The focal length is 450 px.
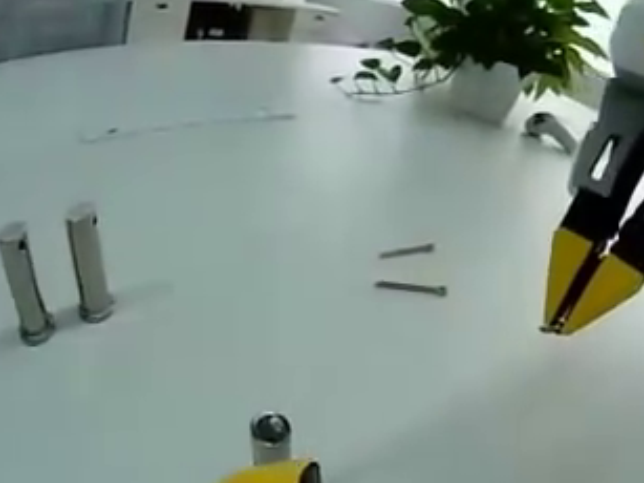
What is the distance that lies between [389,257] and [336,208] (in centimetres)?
7.9

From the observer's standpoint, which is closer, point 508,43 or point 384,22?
point 508,43

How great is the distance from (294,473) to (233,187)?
0.331 meters

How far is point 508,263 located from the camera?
36.6 centimetres

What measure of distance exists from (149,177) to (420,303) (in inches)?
10.78

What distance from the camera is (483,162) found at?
593mm

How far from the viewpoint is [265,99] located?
0.652 meters

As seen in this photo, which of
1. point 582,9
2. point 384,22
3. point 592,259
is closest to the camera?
point 592,259

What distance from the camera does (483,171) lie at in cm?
56.0

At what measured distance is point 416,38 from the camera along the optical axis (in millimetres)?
774

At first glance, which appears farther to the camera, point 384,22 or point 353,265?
point 384,22

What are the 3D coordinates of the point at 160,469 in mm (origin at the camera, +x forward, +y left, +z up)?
(175, 82, -96)

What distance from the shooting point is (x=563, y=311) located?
18.3 cm

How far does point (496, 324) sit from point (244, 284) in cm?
17.5

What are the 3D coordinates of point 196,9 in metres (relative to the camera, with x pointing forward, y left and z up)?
(3.505, 1.280, 1.998)

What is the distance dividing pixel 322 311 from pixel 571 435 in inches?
6.70

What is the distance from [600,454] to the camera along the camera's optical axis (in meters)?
0.196

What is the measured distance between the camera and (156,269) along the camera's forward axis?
11.48 inches

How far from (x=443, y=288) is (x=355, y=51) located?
1127 millimetres

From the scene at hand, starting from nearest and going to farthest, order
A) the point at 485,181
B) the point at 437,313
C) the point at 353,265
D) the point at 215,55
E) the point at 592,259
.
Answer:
the point at 592,259, the point at 437,313, the point at 353,265, the point at 485,181, the point at 215,55

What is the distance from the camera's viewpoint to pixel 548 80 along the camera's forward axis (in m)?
0.797

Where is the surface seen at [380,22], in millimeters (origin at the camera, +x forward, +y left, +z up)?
(3414, -367, 1830)

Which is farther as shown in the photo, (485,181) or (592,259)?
(485,181)
